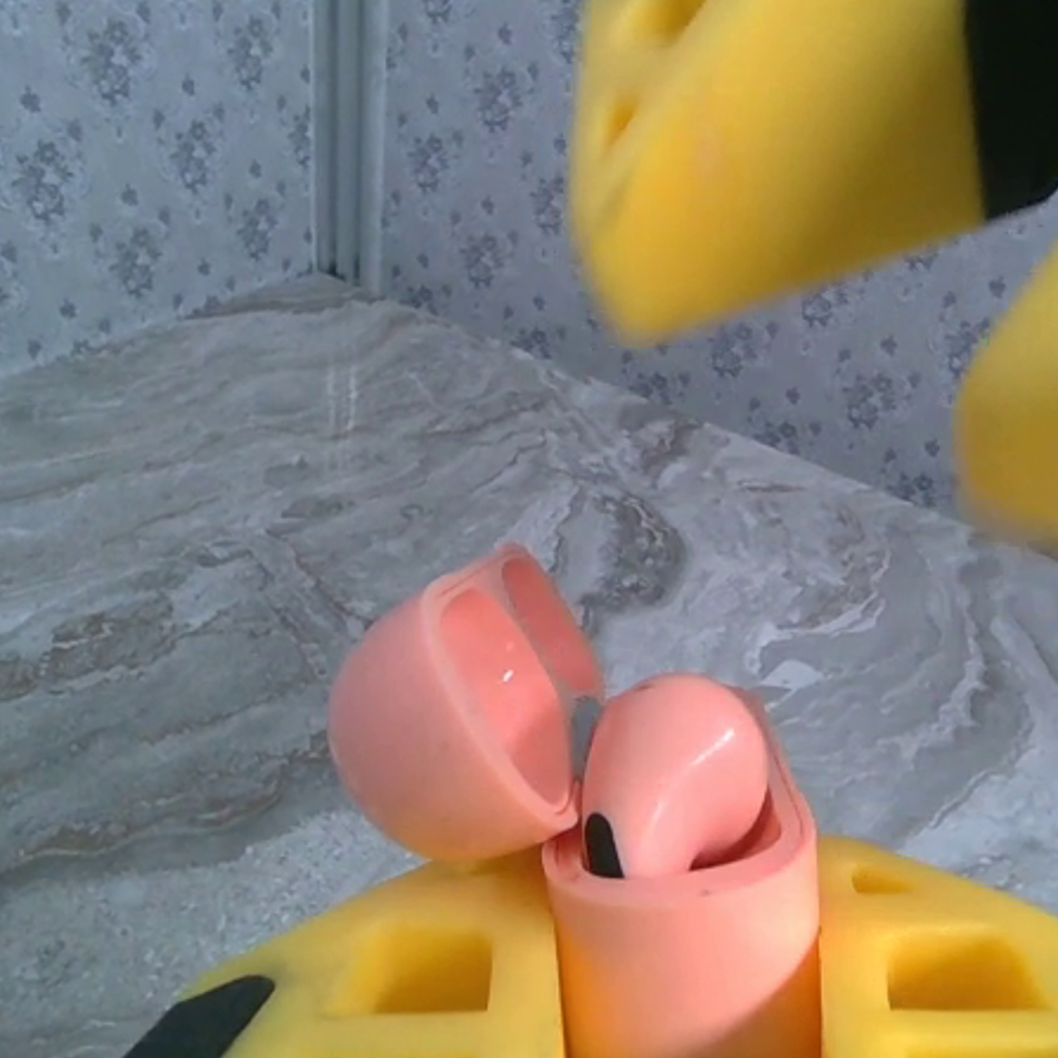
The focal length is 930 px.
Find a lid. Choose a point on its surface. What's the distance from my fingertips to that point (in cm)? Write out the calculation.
Where the fingertips would meet: pixel (681, 881), depth ~ 9.3 cm
Lid: pixel (460, 692), depth ~ 6.9 cm
Ahead = object depth - fingertip depth = 6.9 - 9.3 = -2.4 cm
Right of the fingertips ~ -1.7 cm
Down from the fingertips ~ -2.3 cm
Total distance = sqrt(ahead**2 + right**2 + down**2) = sqrt((-2.4)**2 + (-1.7)**2 + (-2.3)**2) = 3.7 cm
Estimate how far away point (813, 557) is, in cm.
58.8
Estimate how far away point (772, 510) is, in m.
0.624
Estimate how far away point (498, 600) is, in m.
0.084
